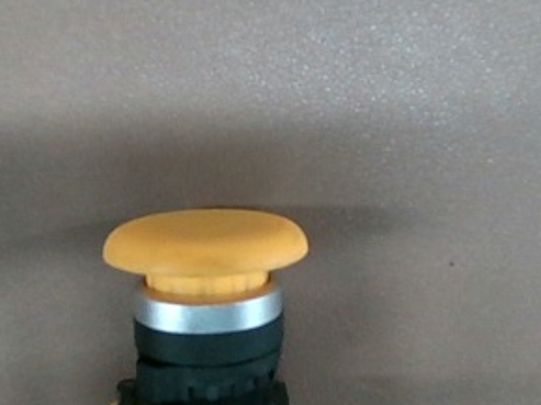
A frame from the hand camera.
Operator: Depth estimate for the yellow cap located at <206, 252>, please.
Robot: The depth is 13.5 cm.
